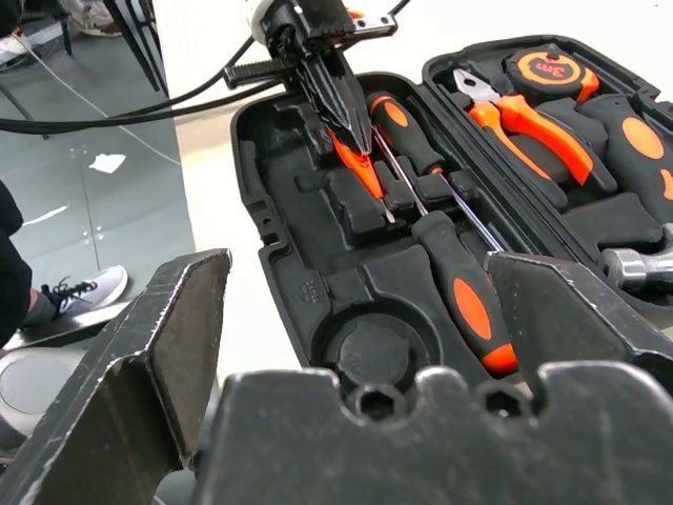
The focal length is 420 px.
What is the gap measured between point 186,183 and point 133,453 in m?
0.261

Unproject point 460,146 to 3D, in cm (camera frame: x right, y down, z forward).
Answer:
(8.0, -6.6, 26.5)

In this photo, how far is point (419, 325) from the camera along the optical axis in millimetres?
200

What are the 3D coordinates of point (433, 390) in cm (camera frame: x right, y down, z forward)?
(1.2, 1.7, 5.0)

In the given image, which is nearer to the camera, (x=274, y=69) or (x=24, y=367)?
(x=274, y=69)

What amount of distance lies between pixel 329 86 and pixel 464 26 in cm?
22.7

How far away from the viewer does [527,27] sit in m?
0.397

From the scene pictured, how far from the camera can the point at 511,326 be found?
9.2cm

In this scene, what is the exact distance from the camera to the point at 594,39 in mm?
374

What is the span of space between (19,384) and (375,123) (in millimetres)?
360

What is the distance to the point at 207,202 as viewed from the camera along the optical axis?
0.934ft

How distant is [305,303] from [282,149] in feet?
0.463

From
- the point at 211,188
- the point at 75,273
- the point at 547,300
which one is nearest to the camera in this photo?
the point at 547,300

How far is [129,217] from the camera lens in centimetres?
128.7

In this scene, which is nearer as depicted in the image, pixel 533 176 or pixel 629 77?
pixel 533 176

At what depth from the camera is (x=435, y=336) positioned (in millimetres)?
192

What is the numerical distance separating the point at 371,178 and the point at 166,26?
0.351 meters

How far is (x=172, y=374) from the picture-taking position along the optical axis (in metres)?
0.064

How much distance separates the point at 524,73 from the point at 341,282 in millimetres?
220

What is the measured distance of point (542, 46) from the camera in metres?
0.331

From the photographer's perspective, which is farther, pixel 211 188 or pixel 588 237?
pixel 211 188

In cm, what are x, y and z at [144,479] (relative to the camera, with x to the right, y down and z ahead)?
(-2.8, 3.4, 6.2)

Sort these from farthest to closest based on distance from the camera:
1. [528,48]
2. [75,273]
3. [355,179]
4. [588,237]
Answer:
[75,273], [528,48], [355,179], [588,237]
